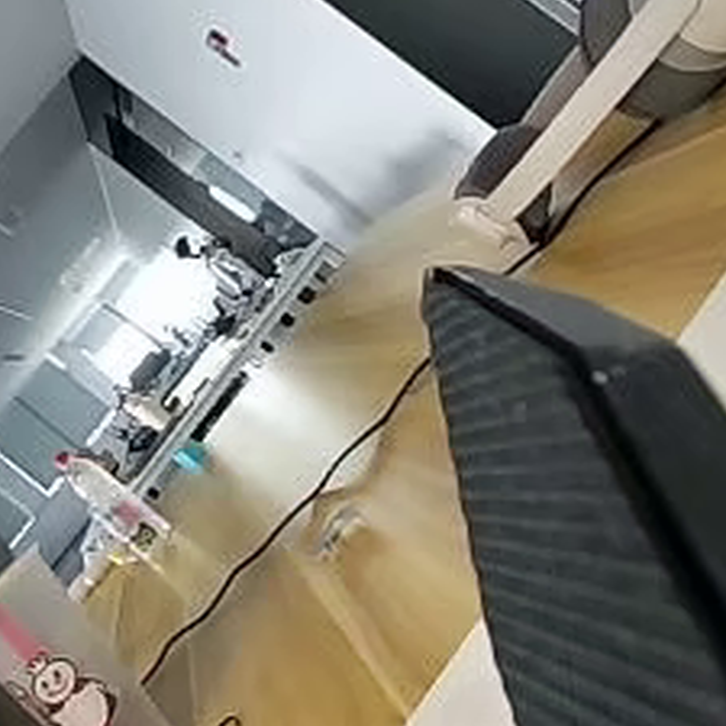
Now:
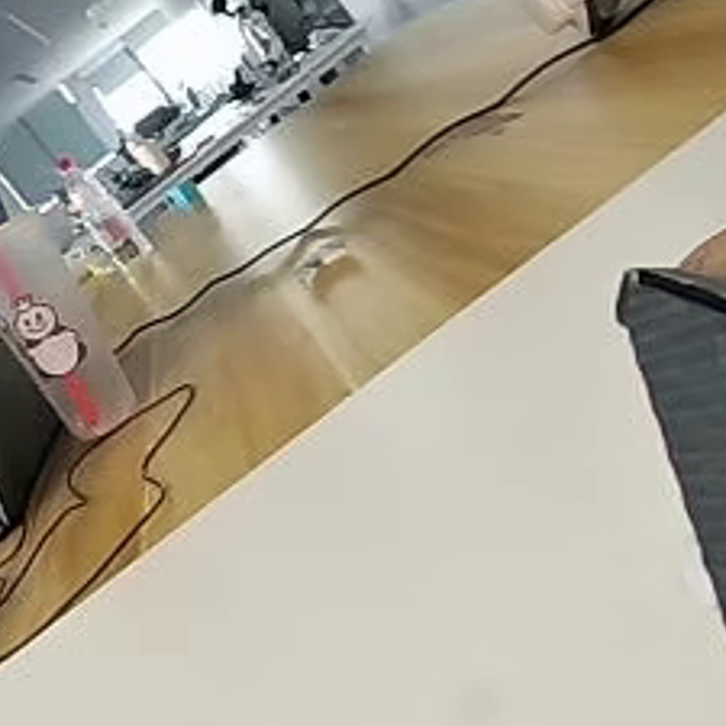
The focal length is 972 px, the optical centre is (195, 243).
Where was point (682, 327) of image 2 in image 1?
on the gripper
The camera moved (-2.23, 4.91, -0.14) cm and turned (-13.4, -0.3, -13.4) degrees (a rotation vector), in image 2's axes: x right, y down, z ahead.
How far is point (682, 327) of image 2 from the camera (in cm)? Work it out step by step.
Same point in image 1: it moves with the camera, so can't triangulate
Depth by eye ≈ 8.2 cm
